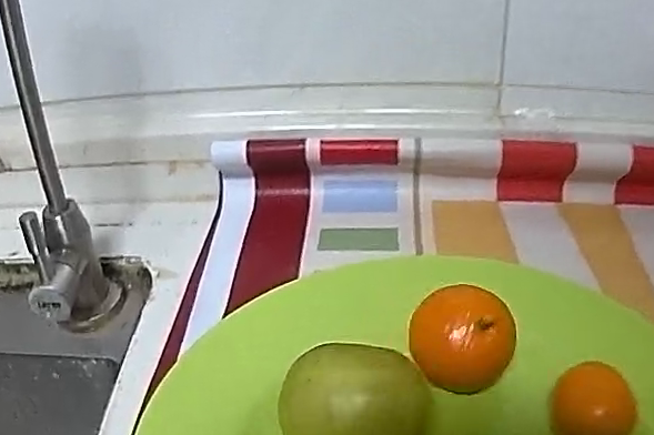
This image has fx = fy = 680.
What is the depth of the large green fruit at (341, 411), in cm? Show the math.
Actual size ≈ 4.9 cm
Endpoints: (278, 394), (424, 433)
Size in pixels = √((424 − 278)² + (433 − 394)²) = 151 px
Distance = focal length × actual size / size in pixels = 680 × 4.9 / 151 = 22.1 cm
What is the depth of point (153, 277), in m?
0.333
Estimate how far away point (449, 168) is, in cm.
37.0
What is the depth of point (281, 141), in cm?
35.5
